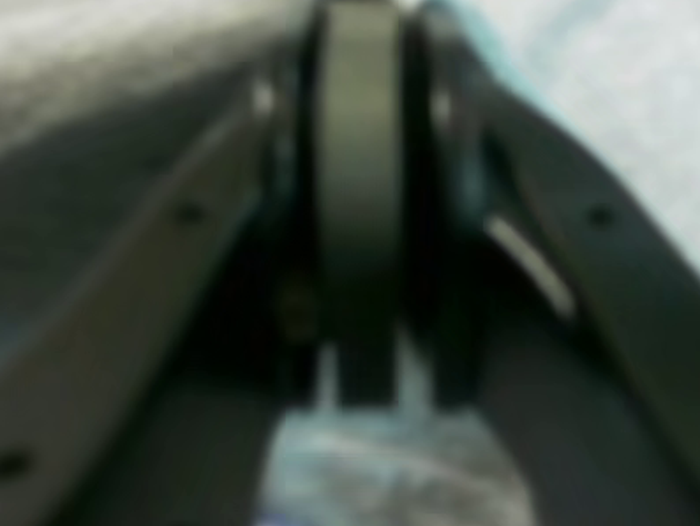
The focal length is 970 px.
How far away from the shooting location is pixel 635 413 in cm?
6.5

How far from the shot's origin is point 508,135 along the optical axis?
0.294 ft

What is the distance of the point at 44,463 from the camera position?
0.061 metres

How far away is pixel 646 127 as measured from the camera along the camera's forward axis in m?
0.222

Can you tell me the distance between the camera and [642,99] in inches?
8.78

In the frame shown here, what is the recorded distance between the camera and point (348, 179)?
0.309 feet

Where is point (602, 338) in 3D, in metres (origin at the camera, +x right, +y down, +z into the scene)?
(0.018, 0.005, 0.069)

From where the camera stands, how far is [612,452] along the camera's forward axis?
6.9 centimetres

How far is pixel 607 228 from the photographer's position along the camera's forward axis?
0.079 metres

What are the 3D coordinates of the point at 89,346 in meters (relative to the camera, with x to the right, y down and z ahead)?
(-0.018, 0.006, 0.070)

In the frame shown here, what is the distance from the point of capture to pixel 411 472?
7.21 inches
